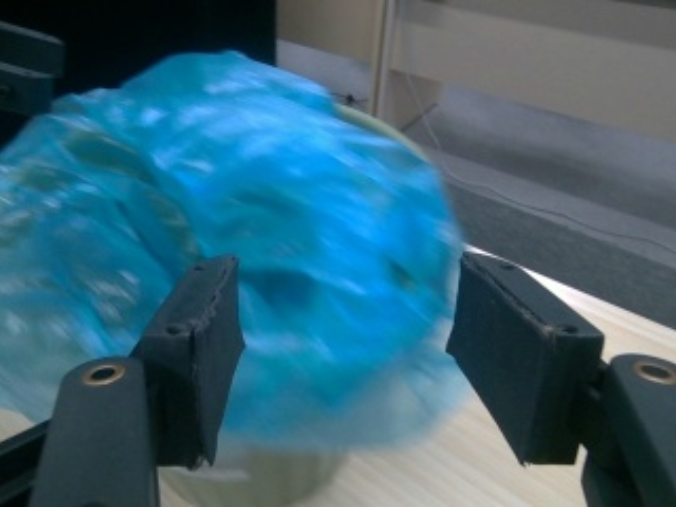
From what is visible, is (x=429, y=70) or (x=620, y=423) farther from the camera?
(x=429, y=70)

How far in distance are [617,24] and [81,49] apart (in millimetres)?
1433

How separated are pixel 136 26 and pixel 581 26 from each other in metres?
1.254

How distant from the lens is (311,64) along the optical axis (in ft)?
7.770

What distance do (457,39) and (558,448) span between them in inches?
65.44

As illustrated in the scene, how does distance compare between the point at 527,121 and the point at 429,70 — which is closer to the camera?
the point at 429,70

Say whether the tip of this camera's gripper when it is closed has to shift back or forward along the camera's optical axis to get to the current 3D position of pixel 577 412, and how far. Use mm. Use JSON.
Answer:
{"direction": "back", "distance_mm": 38}

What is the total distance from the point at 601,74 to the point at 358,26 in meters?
0.810

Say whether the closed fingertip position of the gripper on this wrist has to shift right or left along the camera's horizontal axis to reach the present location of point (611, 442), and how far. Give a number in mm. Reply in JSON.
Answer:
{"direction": "right", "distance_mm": 38}

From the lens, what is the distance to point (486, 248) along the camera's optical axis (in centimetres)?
147.3

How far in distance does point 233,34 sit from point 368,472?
1.588 meters

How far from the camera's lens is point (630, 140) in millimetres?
2009

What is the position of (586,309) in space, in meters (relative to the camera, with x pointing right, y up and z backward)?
(0.227, -0.051, -0.437)

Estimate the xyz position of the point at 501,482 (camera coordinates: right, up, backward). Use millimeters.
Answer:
(110, -156, -318)

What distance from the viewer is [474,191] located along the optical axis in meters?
1.696

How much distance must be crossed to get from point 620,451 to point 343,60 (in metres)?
2.492

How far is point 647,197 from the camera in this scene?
1.718 m

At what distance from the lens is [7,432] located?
322mm

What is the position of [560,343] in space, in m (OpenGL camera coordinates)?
(0.033, -0.014, -0.072)

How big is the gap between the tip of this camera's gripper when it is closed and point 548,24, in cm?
154.1

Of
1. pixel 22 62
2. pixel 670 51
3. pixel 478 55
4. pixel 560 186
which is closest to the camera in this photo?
pixel 22 62

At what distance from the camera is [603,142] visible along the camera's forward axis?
1.994 meters

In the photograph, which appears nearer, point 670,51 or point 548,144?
point 670,51

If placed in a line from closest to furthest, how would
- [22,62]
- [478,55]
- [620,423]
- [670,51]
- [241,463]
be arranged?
1. [620,423]
2. [241,463]
3. [22,62]
4. [670,51]
5. [478,55]

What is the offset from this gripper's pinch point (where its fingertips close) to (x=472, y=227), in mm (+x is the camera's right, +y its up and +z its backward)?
(437, 94, -1434)

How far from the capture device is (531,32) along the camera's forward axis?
139.9 cm

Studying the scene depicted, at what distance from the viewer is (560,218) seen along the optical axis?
1.600 meters
